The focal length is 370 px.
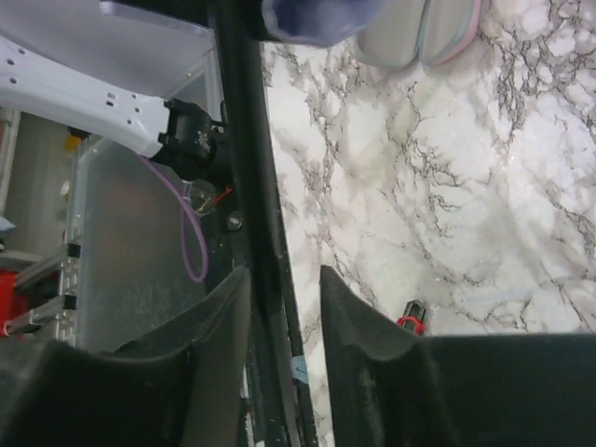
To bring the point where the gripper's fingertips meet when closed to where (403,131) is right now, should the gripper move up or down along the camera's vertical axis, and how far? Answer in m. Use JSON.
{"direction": "up", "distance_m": 0.132}

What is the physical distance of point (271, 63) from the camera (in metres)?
0.60

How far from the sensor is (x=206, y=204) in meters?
0.60

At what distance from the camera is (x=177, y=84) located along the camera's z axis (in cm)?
75.2

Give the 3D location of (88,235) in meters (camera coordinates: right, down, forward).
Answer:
(-0.471, 0.021, 0.804)

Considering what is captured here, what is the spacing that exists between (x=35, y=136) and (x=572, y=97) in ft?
8.95

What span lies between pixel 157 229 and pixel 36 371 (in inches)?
26.16

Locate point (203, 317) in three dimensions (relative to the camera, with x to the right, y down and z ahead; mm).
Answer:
(-25, 23, 93)

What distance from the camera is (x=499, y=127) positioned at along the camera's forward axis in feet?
1.23

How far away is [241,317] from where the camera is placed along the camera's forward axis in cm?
12.4

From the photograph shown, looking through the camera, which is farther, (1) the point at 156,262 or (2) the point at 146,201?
(2) the point at 146,201

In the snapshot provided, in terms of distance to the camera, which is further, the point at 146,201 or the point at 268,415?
the point at 146,201

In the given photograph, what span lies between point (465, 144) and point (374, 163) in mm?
104

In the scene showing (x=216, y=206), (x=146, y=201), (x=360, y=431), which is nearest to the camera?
(x=360, y=431)

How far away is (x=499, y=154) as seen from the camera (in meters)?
0.37

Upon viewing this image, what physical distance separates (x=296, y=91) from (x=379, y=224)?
26.0cm

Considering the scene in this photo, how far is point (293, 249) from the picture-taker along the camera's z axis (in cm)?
48.5

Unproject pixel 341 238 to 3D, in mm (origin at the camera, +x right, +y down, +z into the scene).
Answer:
(50, 16, 448)

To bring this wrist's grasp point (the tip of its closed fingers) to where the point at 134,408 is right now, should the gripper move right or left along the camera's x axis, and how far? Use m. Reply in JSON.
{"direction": "left", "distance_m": 0.019}

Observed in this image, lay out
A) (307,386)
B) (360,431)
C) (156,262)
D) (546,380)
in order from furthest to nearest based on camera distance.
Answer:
1. (156,262)
2. (307,386)
3. (360,431)
4. (546,380)

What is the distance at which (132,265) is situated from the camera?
26.59 inches

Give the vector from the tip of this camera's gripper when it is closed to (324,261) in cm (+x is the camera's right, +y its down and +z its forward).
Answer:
(3.6, 2.5, 30.4)

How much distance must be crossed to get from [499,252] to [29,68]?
0.51 meters

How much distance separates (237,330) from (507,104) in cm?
38.6

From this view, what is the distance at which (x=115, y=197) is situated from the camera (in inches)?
30.50

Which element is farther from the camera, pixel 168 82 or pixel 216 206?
pixel 168 82

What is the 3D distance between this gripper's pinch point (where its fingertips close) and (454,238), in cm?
27.9
